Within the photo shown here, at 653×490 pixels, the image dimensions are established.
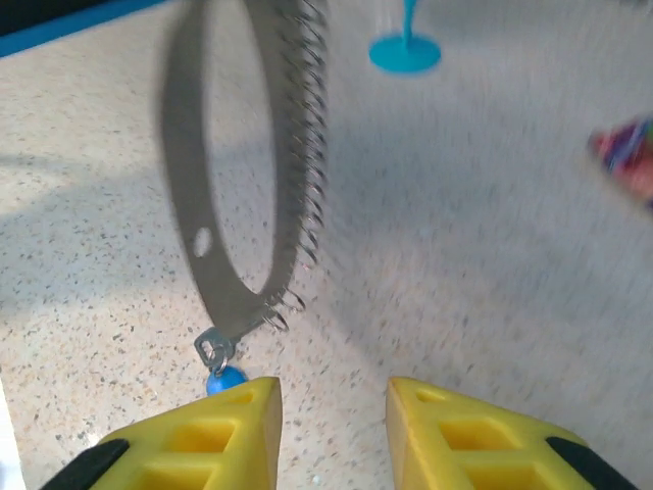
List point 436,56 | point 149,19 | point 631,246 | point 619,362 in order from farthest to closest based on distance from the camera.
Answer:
point 149,19 → point 436,56 → point 631,246 → point 619,362

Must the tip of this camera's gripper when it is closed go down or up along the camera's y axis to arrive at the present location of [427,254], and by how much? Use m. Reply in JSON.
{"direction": "up", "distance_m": 0.031}

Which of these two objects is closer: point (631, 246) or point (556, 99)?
point (631, 246)

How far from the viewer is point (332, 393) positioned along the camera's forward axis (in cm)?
23.0

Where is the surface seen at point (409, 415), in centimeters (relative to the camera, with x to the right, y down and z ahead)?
(1.5, 3.0, 7.2)

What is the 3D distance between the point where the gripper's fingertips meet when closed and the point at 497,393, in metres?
0.171

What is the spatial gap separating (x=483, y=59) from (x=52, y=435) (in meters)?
0.470

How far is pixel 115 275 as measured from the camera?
27.9 cm

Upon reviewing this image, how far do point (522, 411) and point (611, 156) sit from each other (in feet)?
0.696

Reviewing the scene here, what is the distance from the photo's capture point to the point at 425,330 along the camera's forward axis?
24.9 centimetres

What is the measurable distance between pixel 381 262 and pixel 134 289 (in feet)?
0.560

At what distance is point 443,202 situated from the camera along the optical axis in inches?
12.00

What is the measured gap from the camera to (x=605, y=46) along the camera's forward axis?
1.348 ft

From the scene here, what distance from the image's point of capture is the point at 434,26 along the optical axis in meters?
0.445

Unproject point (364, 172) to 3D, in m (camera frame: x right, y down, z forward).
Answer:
(0.030, -0.063, 0.326)

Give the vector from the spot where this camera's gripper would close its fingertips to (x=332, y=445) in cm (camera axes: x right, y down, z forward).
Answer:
(0.1, 7.2, 12.2)

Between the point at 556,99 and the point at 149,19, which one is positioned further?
the point at 149,19

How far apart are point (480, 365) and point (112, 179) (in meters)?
0.314

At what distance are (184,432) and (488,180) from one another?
0.301 metres

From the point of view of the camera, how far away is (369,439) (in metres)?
0.216

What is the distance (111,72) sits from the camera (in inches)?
16.47

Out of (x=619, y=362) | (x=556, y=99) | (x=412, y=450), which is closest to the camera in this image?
(x=412, y=450)

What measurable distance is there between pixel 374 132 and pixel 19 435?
1.066 feet

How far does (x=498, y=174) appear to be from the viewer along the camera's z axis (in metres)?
0.319

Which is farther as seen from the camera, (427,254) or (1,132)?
(1,132)

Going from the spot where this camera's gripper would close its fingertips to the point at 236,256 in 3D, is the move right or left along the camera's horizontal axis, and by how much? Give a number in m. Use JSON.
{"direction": "left", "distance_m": 0.067}

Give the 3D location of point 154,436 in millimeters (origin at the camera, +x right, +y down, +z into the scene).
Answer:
(-29, 31, 66)
